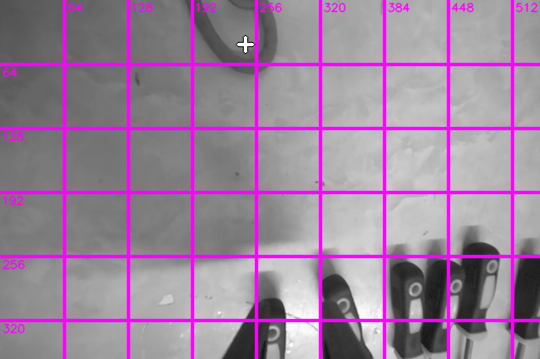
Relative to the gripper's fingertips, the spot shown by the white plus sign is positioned 2.4 cm left, 10.0 cm up and 6.3 cm forward.
